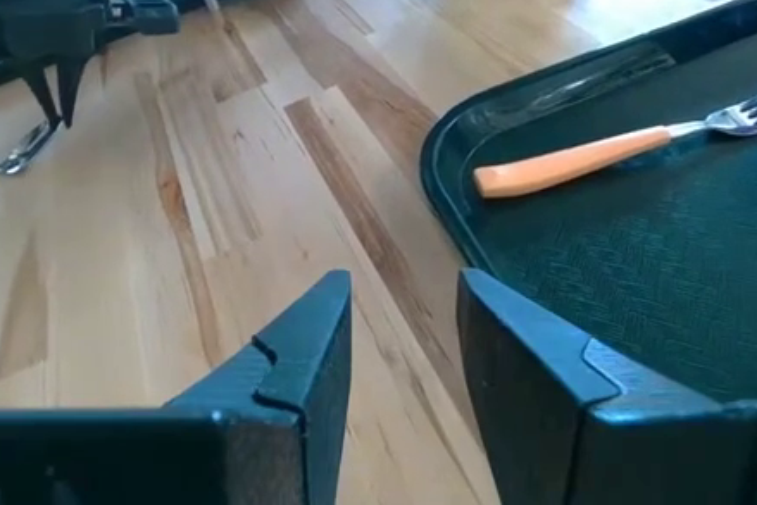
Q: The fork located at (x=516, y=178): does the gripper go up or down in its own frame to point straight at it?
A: down
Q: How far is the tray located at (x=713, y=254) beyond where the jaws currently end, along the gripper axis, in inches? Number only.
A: 5.7
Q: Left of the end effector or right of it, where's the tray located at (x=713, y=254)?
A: right
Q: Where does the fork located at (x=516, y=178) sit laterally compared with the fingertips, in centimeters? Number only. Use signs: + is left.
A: -7.5
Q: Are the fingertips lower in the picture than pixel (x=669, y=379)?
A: no
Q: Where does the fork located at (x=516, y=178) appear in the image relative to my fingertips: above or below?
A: above
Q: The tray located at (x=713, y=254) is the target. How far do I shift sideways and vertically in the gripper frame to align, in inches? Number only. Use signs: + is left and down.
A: [-6.3, 2.5]
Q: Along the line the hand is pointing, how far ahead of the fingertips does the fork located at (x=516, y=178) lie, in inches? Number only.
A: 7.5
